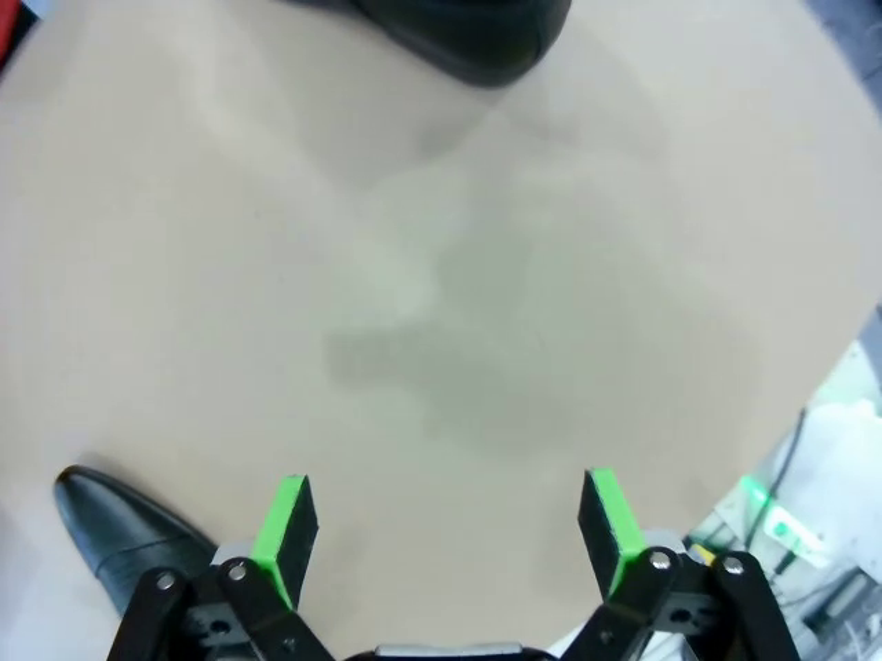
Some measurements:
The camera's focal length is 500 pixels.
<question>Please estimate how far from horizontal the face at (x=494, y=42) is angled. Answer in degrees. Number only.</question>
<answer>76</answer>
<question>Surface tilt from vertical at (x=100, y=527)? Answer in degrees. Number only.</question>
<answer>70</answer>
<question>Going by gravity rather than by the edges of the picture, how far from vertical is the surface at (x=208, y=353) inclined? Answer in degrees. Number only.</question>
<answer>90</answer>
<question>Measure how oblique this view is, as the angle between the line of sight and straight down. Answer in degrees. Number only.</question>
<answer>9</answer>
